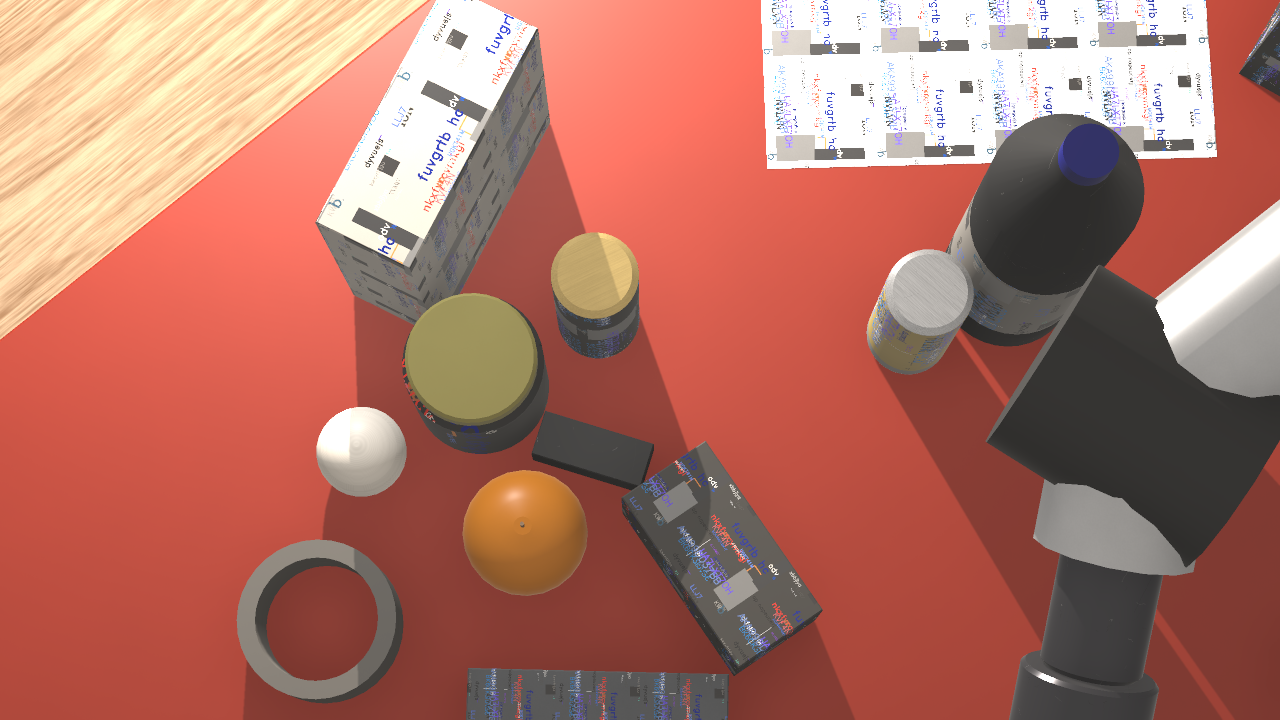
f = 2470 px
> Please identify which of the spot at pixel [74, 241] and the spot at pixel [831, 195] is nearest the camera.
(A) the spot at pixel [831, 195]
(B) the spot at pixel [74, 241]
A
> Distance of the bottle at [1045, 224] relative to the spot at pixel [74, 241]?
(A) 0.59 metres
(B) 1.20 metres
B
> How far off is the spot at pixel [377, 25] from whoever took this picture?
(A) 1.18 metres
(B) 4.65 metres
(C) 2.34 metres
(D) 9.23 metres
C
